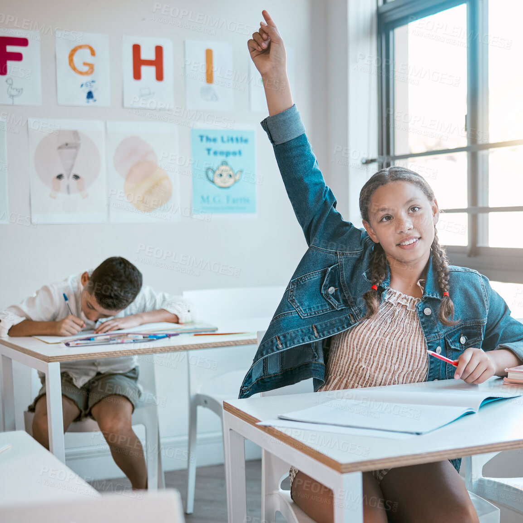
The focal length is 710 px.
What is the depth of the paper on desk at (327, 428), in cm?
117.8
